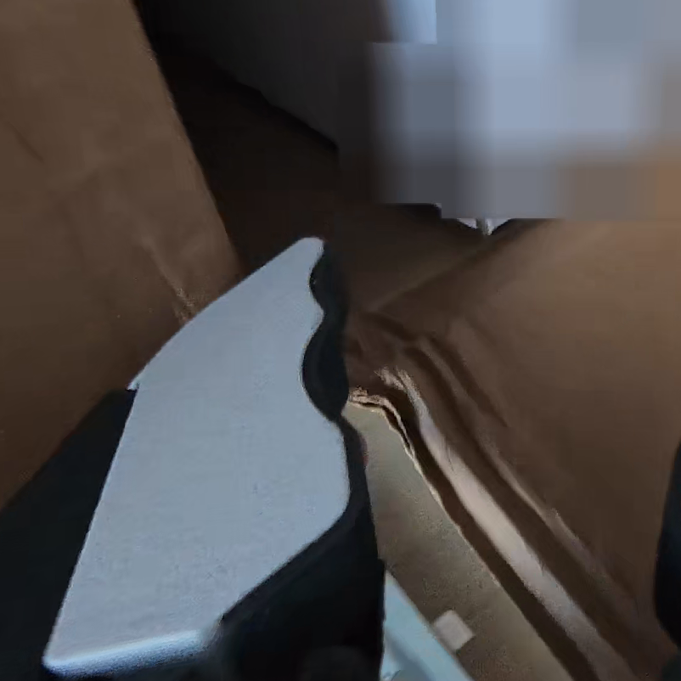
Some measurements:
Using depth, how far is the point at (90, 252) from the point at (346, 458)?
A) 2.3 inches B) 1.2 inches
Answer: A
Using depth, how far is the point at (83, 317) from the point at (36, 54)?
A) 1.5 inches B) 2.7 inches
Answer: A
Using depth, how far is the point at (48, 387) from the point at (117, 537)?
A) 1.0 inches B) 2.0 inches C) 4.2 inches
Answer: B
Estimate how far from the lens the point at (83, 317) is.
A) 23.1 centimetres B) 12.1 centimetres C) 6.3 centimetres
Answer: B
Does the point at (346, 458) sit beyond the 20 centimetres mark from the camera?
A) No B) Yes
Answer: A
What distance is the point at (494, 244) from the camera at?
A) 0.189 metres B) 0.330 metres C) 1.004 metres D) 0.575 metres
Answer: A
